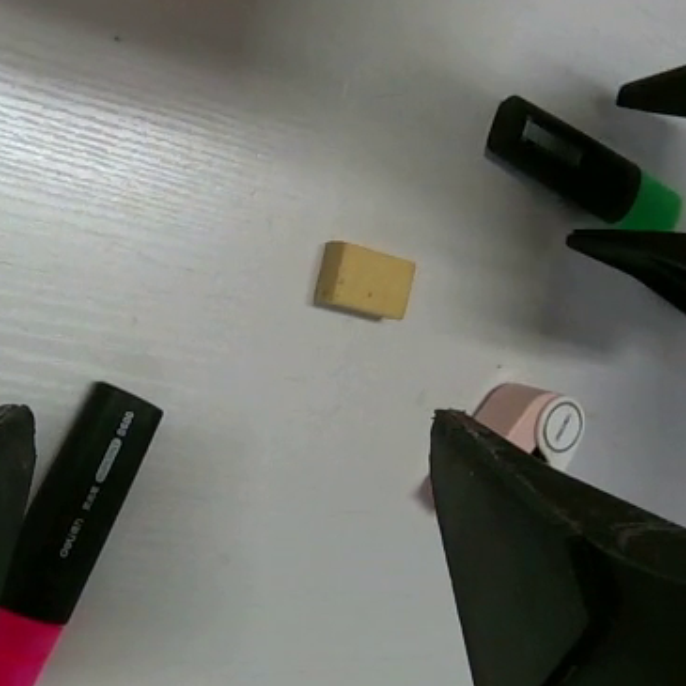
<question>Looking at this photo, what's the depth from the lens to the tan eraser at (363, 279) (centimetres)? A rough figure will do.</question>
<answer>26</answer>
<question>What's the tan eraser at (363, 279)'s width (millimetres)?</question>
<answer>22</answer>
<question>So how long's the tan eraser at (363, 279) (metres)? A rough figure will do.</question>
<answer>0.03</answer>
